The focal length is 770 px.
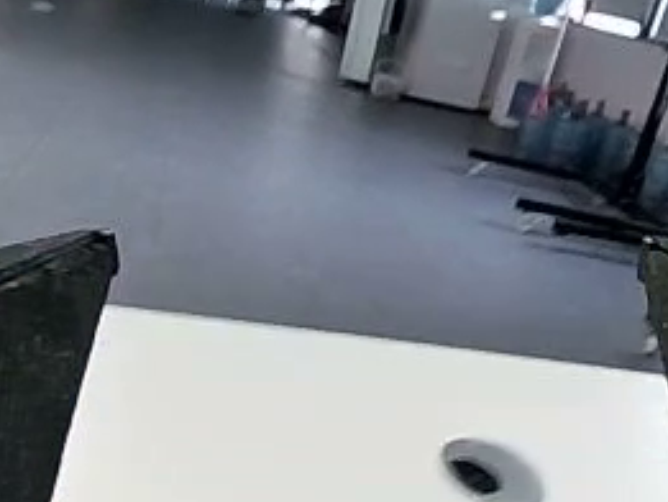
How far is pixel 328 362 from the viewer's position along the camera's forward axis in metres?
0.469

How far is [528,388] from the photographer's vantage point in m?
0.492

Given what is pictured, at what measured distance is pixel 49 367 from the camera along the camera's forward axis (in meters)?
0.086

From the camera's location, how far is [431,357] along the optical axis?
0.501 meters

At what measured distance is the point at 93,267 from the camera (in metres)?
0.095

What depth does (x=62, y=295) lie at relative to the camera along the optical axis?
0.287 feet

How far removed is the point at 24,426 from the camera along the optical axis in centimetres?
8.0

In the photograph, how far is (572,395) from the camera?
1.619ft
